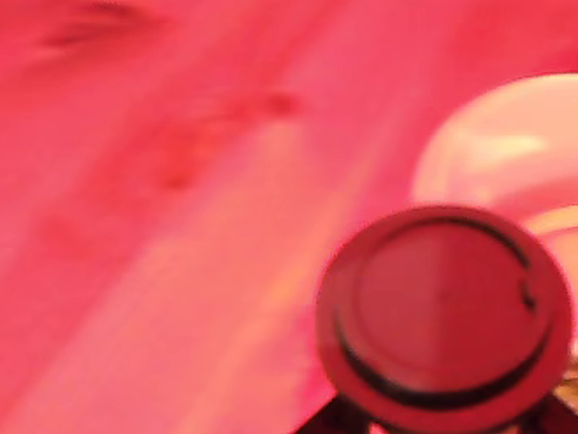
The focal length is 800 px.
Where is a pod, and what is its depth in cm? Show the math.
Position in the image: (441, 317)
Edges: (317, 324), (571, 324)
Size in the image = 571 − 317 = 254 px
Physical size ≈ 3.2 cm
Distance = focal length × physical size / size in the image = 800 × 3.2 / 254 = 10.1 cm
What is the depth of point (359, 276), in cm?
9.9
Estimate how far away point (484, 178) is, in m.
0.224
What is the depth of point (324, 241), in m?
0.282
